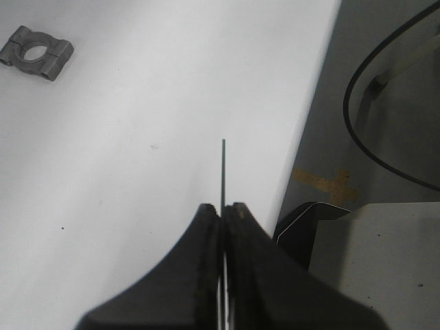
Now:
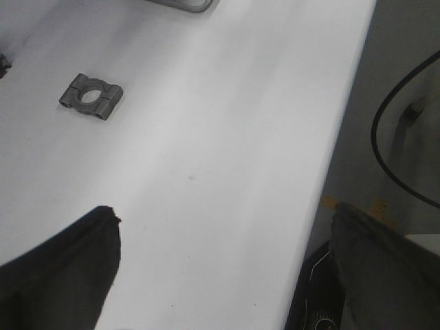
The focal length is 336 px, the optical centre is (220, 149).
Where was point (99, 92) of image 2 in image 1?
[44, 48]
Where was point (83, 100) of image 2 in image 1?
[26, 57]
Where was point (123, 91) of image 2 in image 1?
[73, 48]
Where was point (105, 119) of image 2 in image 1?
[53, 79]
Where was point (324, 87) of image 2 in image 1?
[299, 50]
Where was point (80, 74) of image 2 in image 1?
[21, 26]
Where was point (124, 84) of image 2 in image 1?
[75, 40]
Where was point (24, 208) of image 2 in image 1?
out of view
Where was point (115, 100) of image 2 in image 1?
[64, 58]
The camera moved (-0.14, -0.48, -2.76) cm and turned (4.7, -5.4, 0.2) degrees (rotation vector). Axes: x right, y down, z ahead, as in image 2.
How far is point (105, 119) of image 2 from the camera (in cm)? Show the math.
In image 1: (53, 79)
Lens distortion: small
Corrected for the turn = (53, 79) rotated by (-4.7, 5.4, -0.2) degrees = (93, 110)
Shift in x = 93 − 105 = -12 px
Pixels from centre = 93 − 220 = -127 px
Depth = (focal length × move right − pixels from centre × move ahead) ÷ shift = (336 × (-0.14) − (-127) × (-2.76)) ÷ (-12) = (-47.04 − 350.52) ÷ (-12) = -397.56 ÷ (-12) = 33.1 cm
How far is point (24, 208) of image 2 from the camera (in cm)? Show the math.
In image 1: out of view, so can't triangulate
Depth by eye ≈ 30.1 cm
